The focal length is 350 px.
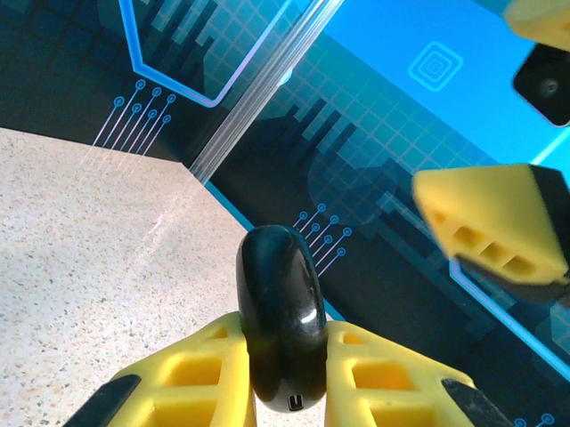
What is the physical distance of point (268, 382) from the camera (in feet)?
0.253

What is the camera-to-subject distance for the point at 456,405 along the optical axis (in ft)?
0.179

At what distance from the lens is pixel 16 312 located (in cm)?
26.4

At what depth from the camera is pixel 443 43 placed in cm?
63.8

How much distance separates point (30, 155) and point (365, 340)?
49.7cm

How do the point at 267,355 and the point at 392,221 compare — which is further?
the point at 392,221

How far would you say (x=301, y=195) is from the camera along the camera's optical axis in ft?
2.442

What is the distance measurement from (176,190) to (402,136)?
0.440m

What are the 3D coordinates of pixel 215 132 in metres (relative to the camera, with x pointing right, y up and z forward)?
(-0.157, 0.183, 0.782)

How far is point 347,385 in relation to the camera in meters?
0.060

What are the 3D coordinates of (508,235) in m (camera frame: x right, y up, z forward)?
(0.087, -0.009, 0.133)

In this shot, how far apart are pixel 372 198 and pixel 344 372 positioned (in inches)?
25.53

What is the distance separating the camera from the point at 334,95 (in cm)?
71.6

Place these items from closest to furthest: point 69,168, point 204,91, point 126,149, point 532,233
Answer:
point 532,233
point 69,168
point 126,149
point 204,91

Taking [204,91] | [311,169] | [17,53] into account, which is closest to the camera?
[17,53]

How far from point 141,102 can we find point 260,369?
59.0 centimetres

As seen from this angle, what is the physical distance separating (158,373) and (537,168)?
17.5 cm

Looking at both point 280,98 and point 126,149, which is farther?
point 280,98

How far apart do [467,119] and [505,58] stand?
0.389 feet

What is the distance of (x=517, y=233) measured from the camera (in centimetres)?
13.4

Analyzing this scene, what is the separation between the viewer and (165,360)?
6.8 centimetres

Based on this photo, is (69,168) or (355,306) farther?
(355,306)

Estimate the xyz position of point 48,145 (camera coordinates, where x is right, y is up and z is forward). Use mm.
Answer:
(-326, 93, 474)
